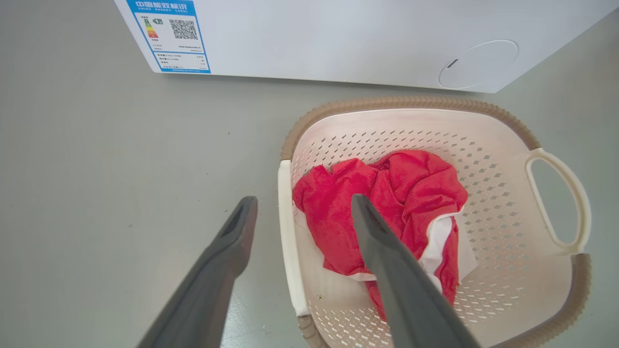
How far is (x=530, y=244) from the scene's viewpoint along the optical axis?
25.5cm

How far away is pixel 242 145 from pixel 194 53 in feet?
0.448

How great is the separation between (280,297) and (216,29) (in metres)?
0.335

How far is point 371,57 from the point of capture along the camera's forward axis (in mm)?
333

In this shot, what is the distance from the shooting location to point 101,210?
29.4 centimetres

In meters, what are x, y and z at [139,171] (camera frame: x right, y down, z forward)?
(-0.222, 0.008, 0.316)

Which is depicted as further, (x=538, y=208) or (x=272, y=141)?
(x=272, y=141)

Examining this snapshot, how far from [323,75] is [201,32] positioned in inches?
6.85

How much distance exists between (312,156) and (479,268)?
0.265m

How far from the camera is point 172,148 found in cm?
33.1

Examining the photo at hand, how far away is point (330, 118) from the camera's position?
9.04 inches

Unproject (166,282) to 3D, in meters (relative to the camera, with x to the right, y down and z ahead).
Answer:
(-0.168, 0.140, 0.281)

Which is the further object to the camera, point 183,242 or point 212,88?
point 212,88

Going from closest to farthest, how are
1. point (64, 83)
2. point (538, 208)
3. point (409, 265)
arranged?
point (409, 265) → point (538, 208) → point (64, 83)

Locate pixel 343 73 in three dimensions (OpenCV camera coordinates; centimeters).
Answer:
(5.7, -14.1, 36.3)

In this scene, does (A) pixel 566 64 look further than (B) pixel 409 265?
Yes

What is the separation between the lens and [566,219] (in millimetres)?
406

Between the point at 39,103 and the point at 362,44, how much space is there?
457 millimetres

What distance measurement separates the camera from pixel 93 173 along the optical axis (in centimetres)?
30.6

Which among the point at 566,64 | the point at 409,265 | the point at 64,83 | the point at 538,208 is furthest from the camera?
the point at 566,64

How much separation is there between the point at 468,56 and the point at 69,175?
56.6 cm

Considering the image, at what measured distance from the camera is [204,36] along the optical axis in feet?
0.950

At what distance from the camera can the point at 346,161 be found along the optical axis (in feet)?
1.037
